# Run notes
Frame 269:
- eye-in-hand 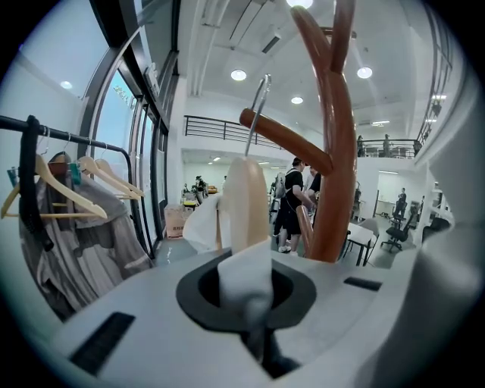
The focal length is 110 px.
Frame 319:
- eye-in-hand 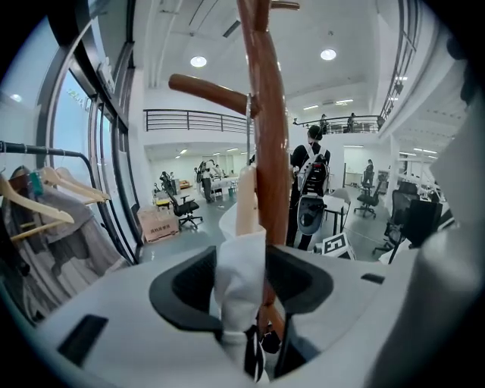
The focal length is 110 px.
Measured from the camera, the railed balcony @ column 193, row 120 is 12.8 feet away.
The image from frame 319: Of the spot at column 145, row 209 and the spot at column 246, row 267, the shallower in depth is the spot at column 246, row 267.
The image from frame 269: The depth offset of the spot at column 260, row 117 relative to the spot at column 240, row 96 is -12.9 feet.
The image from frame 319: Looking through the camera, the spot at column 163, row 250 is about 5.7 feet away.
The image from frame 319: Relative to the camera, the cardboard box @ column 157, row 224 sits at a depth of 6.4 feet.
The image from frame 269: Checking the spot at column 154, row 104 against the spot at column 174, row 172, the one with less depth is the spot at column 154, row 104.
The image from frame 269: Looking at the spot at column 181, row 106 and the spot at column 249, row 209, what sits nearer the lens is the spot at column 249, row 209.
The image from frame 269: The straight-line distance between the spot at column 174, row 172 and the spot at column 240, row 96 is 13.6 feet.
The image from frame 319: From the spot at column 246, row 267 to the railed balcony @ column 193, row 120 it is 17.0 feet.
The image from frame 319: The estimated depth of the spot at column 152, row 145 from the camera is 10.3 feet.
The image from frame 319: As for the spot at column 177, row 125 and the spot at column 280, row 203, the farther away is the spot at column 177, row 125.
